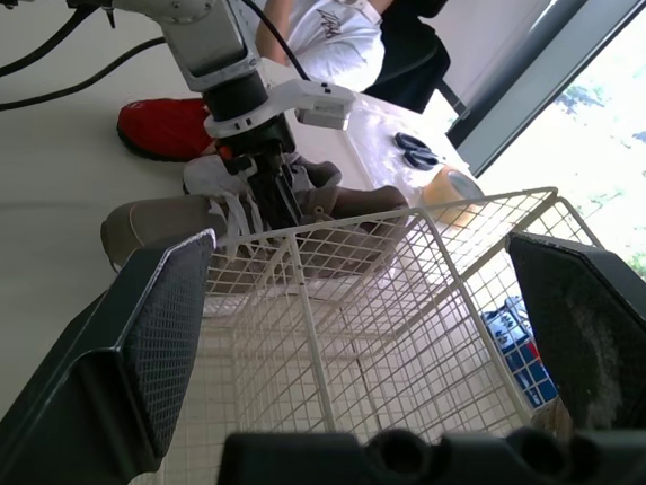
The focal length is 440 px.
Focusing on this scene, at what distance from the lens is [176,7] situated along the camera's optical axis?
0.276 m

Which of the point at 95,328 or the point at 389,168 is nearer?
the point at 95,328

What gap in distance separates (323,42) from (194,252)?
99.5cm

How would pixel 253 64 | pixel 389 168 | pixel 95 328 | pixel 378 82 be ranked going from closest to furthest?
pixel 95 328 < pixel 253 64 < pixel 389 168 < pixel 378 82

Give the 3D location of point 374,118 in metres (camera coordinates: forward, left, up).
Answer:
(0.773, -0.090, 0.219)

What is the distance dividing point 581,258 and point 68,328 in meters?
0.082

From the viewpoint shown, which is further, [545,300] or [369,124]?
[369,124]

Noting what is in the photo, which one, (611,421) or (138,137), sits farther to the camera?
(138,137)

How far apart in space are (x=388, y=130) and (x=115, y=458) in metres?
0.750

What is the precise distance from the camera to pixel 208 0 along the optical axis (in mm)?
278

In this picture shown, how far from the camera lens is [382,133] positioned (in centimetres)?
74.7

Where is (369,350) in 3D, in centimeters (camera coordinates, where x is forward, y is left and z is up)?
(41.0, -4.2, -9.8)

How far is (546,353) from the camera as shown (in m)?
0.085

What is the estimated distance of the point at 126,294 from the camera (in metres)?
0.068

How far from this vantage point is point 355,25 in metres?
0.973

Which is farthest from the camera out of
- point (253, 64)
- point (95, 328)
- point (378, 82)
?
point (378, 82)

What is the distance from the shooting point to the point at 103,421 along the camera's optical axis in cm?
6.2

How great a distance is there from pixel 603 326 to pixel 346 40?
3.343ft

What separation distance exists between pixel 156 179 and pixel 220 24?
0.188m

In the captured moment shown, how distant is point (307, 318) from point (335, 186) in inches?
7.76

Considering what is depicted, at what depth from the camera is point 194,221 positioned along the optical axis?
0.356 meters

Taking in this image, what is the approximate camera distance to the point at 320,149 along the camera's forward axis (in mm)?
619

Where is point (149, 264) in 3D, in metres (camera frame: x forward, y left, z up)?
(0.074, 0.029, -0.004)
